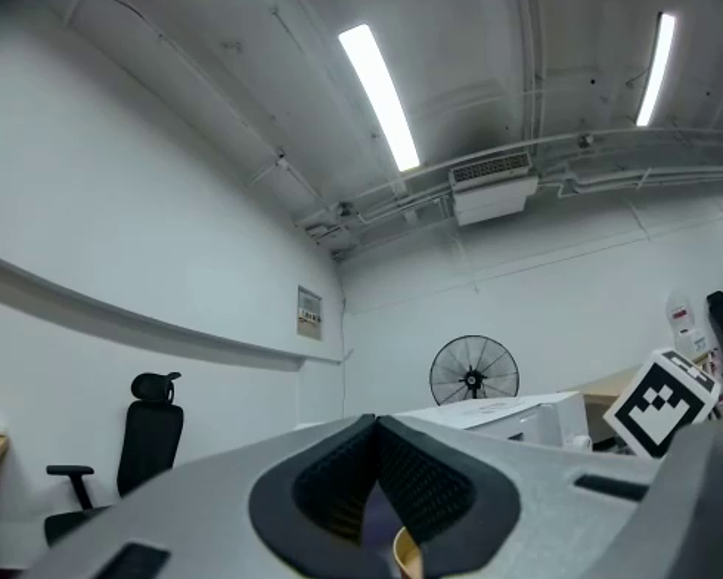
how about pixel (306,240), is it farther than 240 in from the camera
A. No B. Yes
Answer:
A.
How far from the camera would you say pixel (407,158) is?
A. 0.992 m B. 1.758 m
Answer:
B.
